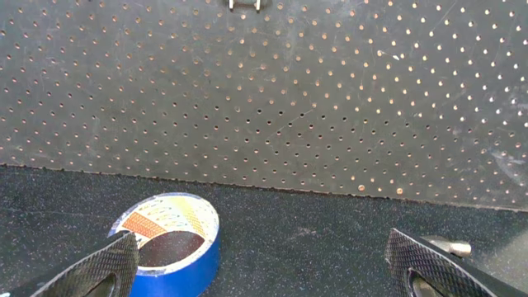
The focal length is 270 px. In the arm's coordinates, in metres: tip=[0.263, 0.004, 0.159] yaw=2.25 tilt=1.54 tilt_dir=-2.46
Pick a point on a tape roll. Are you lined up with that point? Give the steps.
Tape roll: at (173, 218)
Spot straight below the gripper: below the picture
Gap right in the picture ≈ -0.085 m
Gap up in the picture ≈ 0.133 m
Picture right, in the arm's axes = (cos(yaw), sin(yaw)) = (cos(2.25), sin(2.25)) = (-0.628, 0.778)
Picture up, in the arm's axes = (-sin(yaw), cos(yaw)) = (-0.778, -0.628)
Move = gap right × picture right + gap up × picture up = -0.085 × (-0.628, 0.778) + 0.133 × (-0.778, -0.628) = (-0.050, -0.150) m
New position = tip + move = (0.263, 0.004) + (-0.050, -0.150) = (0.213, -0.146) m
Distance to move = √((-0.050)² + (-0.150)²) = 0.158 m
Lined up (within 0.02 m)? 0.158 ≥ 0.02, so no
